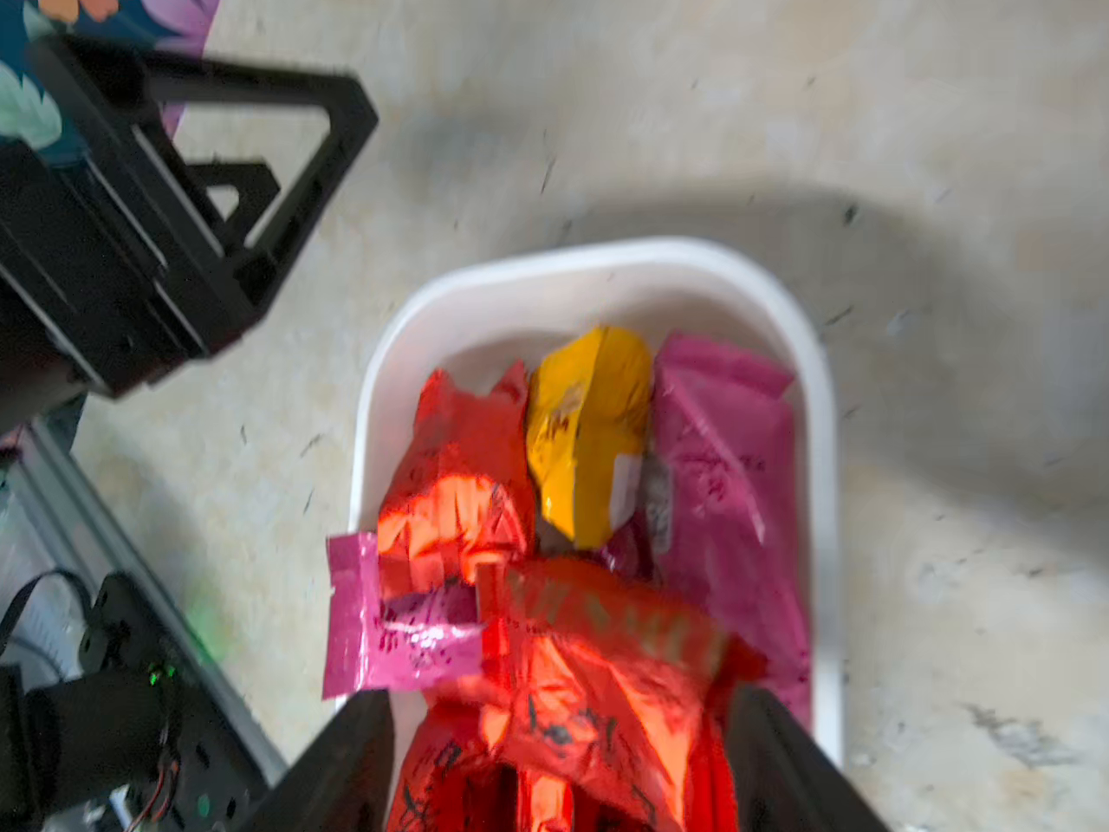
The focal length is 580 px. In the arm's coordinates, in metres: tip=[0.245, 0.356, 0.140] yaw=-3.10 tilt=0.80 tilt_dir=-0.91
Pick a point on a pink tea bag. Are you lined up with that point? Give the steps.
Pink tea bag: at (409, 643)
Where the gripper would land, going straight down: (639, 657)
Gap right in the picture ≈ -0.071 m
Gap up in the picture ≈ -0.006 m, after correcting for the viewing angle (in raw pixels, the point is above the landing spot)
Picture right, in the arm's axes = (cos(yaw), sin(yaw)) = (cos(-3.10), sin(-3.10)) = (-0.999, -0.042)
Picture up, in the arm's axes = (-sin(yaw), cos(yaw)) = (0.042, -0.999)
Move = gap right × picture right + gap up × picture up = -0.071 × (-0.999, -0.042) + (-0.006) × (0.042, -0.999) = (0.071, 0.009) m
New position = tip + move = (0.245, 0.356) + (0.071, 0.009) = (0.316, 0.365) m
Distance to move = √(0.071² + 0.009²) = 0.072 m
Lined up (within 0.02 m)? 0.072 ≥ 0.02, so no
